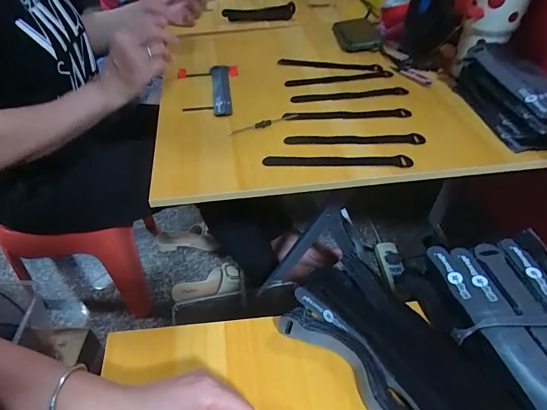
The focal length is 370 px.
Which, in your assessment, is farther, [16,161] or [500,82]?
[500,82]

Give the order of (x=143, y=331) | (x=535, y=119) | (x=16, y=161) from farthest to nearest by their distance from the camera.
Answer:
(x=535, y=119) > (x=16, y=161) > (x=143, y=331)

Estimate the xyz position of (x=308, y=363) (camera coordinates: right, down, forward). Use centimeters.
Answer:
(3.3, 15.4, 34.7)

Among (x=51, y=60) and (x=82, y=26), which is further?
(x=82, y=26)

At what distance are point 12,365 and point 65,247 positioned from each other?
581 millimetres

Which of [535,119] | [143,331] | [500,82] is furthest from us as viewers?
[500,82]

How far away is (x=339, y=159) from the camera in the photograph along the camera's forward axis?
22.02 inches

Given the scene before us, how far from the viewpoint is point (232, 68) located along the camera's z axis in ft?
2.709

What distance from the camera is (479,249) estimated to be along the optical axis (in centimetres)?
42.7

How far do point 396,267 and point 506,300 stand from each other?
0.784 meters

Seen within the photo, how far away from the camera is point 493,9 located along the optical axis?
0.791 m

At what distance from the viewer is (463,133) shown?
0.624 m

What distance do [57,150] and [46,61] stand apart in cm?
20.1

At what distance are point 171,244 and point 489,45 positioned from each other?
919 mm

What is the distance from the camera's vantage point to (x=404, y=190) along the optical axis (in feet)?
3.870

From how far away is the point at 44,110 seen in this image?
23.00 inches

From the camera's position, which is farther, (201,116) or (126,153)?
(201,116)

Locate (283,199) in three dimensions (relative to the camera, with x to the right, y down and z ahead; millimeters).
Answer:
(24, -13, 1072)

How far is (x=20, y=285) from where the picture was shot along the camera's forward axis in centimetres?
107.2

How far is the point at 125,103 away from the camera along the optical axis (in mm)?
605

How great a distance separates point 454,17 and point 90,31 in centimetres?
78.6

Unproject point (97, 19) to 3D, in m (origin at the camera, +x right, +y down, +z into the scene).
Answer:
(-0.417, -0.434, 0.878)

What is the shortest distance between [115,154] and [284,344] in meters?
0.431
